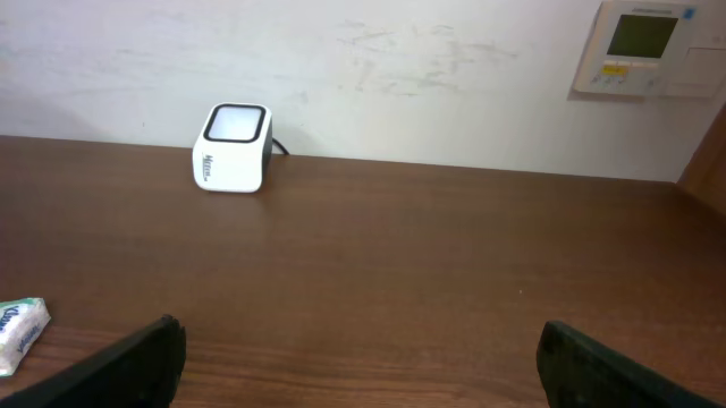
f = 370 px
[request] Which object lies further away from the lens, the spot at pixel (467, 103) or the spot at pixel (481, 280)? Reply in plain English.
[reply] Between the spot at pixel (467, 103) and the spot at pixel (481, 280), the greater distance from the camera belongs to the spot at pixel (467, 103).
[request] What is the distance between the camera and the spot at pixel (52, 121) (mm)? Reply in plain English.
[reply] The spot at pixel (52, 121) is at a depth of 600 mm.
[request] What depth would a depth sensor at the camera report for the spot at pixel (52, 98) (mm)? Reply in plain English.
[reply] The spot at pixel (52, 98) lies at roughly 581 mm from the camera.
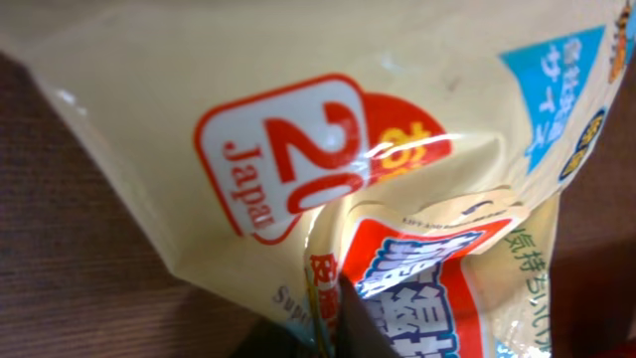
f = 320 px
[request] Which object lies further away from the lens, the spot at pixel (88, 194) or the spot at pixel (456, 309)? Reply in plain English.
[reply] Between the spot at pixel (88, 194) and the spot at pixel (456, 309), the greater distance from the camera belongs to the spot at pixel (456, 309).
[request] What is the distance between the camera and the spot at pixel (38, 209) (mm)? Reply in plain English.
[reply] The spot at pixel (38, 209) is at a depth of 76 mm.
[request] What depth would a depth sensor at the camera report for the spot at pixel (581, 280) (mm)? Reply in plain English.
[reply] The spot at pixel (581, 280) lies at roughly 168 mm from the camera.
